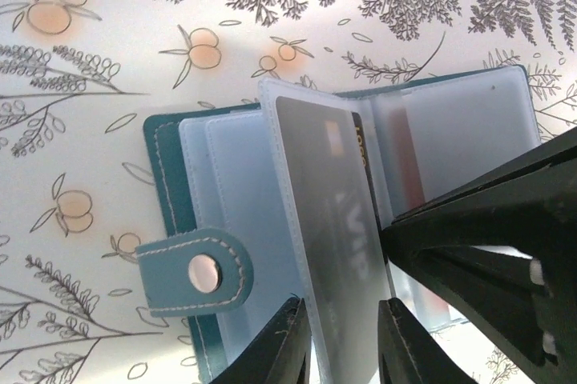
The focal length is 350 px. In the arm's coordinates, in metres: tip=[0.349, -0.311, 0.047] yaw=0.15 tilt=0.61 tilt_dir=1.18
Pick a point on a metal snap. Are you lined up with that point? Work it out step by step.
Metal snap: pixel (202, 268)
Spot straight below the gripper: (344, 314)
Offset right in the image ≈ -0.038 m
Offset up in the image ≈ 0.015 m
Image right, in the arm's axes = (cos(yaw), sin(yaw)) = (cos(0.15), sin(0.15)) = (0.989, 0.149)
Image up, in the arm's axes = (-sin(yaw), cos(yaw)) = (-0.149, 0.989)
Move = offset right × image right + offset up × image up = -0.038 × (0.989, 0.149) + 0.015 × (-0.149, 0.989) = (-0.040, 0.009) m
New position = tip + move = (0.349, -0.311) + (-0.040, 0.009) = (0.309, -0.302) m
Length of the move = √((-0.040)² + 0.009²) = 0.041 m
Lined up (within 0.02 m)? 0.041 ≥ 0.02, so no
